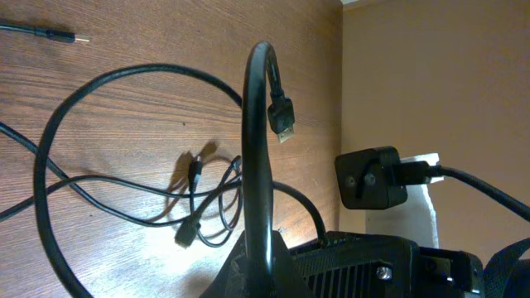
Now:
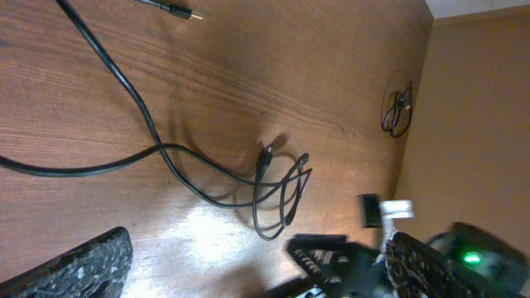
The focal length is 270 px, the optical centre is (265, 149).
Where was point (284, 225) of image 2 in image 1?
[230, 229]
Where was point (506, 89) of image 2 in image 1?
[412, 60]
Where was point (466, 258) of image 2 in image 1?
hidden
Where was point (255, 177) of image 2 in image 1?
[189, 189]
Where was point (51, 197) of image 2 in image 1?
out of view
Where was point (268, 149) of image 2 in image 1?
[197, 158]
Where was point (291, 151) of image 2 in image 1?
[225, 154]
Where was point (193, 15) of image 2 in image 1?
[77, 38]
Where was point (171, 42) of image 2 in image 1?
[58, 70]
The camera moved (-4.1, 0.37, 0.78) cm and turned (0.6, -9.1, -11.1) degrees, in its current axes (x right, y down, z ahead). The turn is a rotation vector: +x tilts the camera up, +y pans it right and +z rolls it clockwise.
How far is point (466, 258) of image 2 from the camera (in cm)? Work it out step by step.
Match in image 1: hidden, so can't triangulate
Depth ≈ 26.1 cm
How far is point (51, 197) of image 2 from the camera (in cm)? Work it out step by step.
Match in image 1: out of view, so can't triangulate
Depth ≈ 22.9 cm
